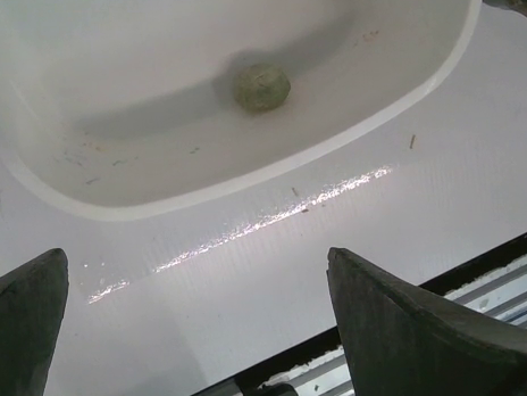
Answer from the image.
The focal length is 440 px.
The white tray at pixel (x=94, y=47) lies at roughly 10.8 inches from the camera.
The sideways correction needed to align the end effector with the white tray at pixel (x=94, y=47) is 2.5 inches left.
